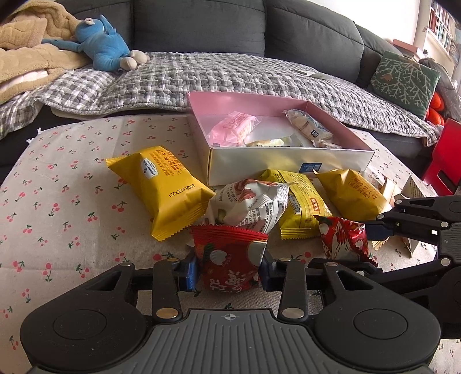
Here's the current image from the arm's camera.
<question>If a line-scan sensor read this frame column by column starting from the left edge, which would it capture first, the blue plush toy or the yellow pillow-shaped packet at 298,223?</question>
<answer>the blue plush toy</answer>
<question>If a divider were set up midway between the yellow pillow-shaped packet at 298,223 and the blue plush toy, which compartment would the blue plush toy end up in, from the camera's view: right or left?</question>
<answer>left</answer>
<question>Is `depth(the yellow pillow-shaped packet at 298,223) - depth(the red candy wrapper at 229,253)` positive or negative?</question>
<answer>positive</answer>
